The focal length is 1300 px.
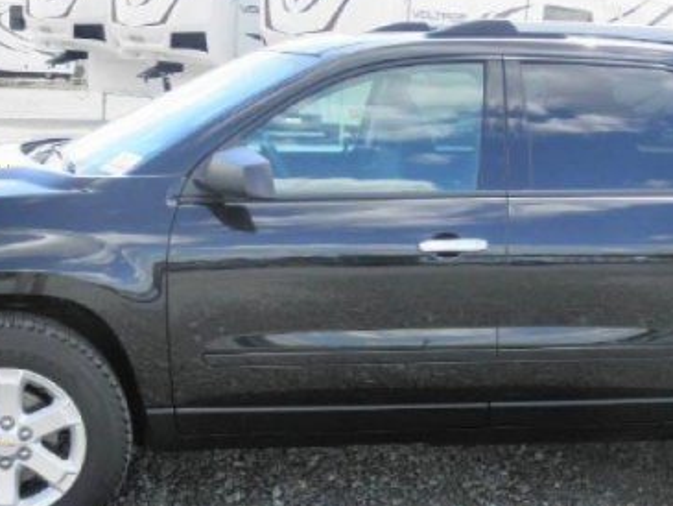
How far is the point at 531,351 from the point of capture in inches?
184

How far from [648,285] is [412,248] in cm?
91

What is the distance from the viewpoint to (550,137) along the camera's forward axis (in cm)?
478

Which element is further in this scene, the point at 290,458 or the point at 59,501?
the point at 290,458

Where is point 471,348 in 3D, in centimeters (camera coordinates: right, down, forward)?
(48, 34, 462)

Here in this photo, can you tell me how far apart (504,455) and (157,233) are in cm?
203

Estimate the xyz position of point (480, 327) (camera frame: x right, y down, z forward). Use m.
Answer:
(0.52, 0.27, 4.63)

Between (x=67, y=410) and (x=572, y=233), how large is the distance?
1889 millimetres

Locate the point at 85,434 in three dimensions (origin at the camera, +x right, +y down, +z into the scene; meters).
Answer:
(-0.85, 0.61, 4.35)

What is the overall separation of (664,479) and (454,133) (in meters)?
1.83

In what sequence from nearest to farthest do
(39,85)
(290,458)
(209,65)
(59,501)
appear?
(59,501), (290,458), (209,65), (39,85)

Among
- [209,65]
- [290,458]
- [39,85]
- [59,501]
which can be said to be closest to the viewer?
[59,501]

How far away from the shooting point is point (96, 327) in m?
4.47

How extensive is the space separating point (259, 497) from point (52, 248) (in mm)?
1318

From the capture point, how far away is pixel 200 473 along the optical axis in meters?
5.20

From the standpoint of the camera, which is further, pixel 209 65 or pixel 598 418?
pixel 209 65

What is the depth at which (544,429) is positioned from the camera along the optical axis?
4785mm

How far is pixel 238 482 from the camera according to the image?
16.8 feet

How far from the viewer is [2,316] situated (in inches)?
172

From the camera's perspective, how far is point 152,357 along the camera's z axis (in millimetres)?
4434

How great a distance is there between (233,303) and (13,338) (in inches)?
29.1

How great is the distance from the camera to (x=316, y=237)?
14.7 ft

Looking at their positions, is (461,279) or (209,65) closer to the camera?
(461,279)
